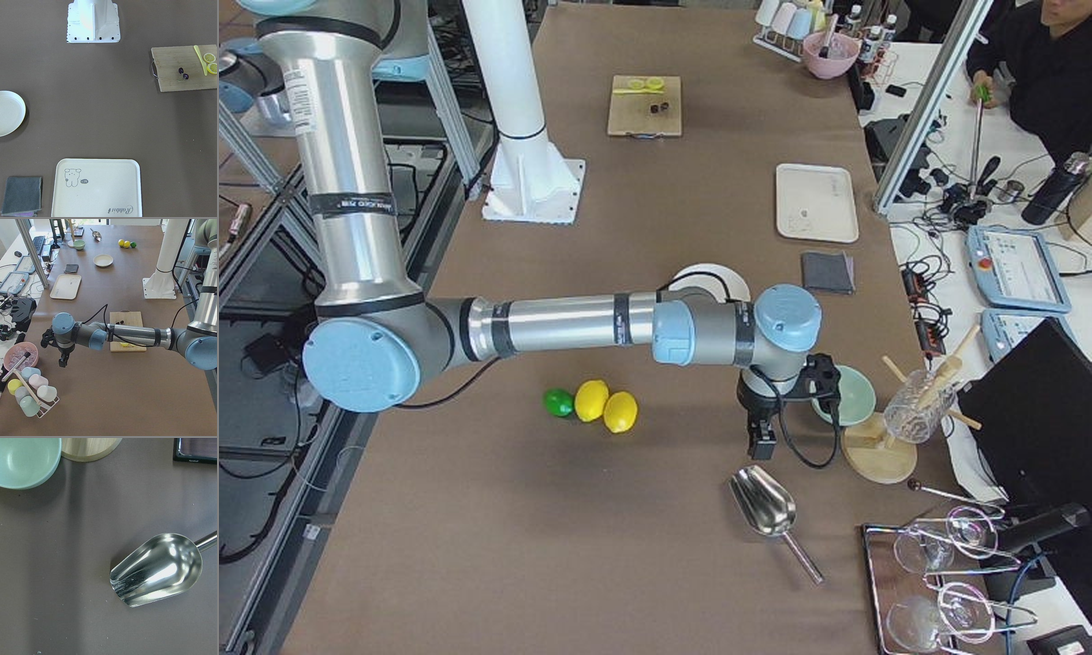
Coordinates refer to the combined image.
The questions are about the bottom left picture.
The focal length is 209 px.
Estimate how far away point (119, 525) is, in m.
0.360
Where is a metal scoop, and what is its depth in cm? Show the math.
Position in the image: (157, 569)
Edge pixels: (176, 533), (193, 584)
Size in pixels = √((193 - 176)² + (584 - 533)²) = 54 px
Actual size ≈ 8.3 cm
Distance from the camera = focal length × actual size / size in pixels = 209 × 8.3 / 54 = 32.1 cm
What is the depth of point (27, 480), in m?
0.343
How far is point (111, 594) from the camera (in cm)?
35.9
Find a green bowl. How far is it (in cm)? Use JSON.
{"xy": [15, 459], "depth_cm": 34.7}
